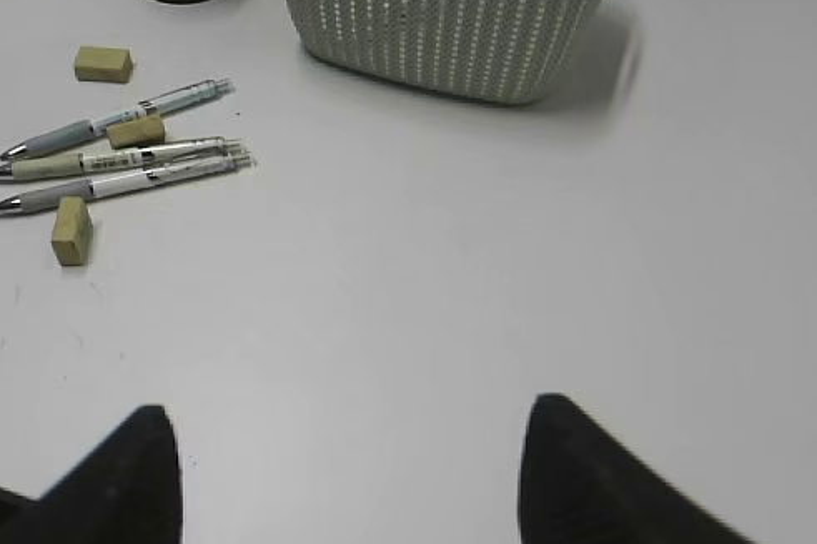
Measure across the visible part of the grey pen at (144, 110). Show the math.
Real size ≈ 14.5 cm
Edge pixels: (0, 159), (229, 83)
Apparent size = √((229 - 0)² + (159 - 83)²) = 241 px
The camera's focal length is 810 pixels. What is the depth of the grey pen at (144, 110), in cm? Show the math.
Distance from the camera = focal length · real size / apparent size = 810 · 14.5 / 241 = 48.7 cm
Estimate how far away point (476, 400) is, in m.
0.386
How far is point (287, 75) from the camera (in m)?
0.536
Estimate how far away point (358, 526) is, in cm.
34.8
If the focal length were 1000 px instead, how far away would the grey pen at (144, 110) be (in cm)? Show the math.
Distance from the camera = focal length · real size / apparent size = 1000 · 14.5 / 241 = 60.2 cm
